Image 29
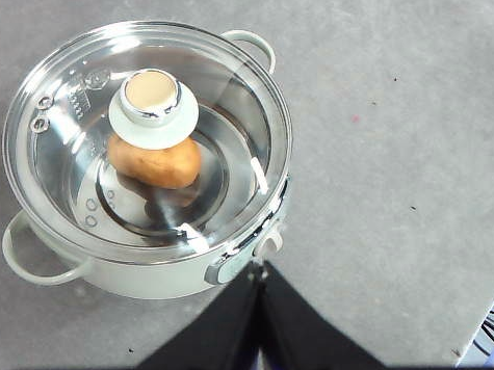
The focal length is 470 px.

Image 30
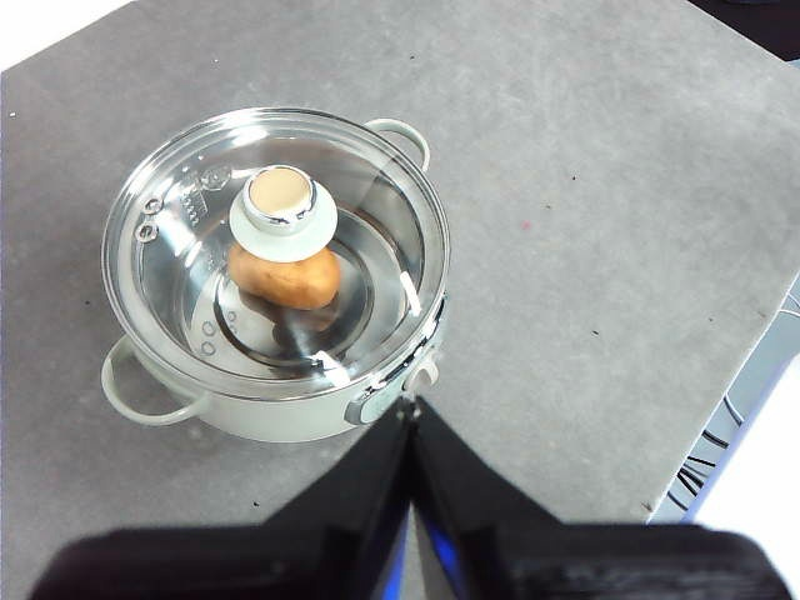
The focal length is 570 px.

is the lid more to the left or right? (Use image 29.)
Left
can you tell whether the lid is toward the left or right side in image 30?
Left
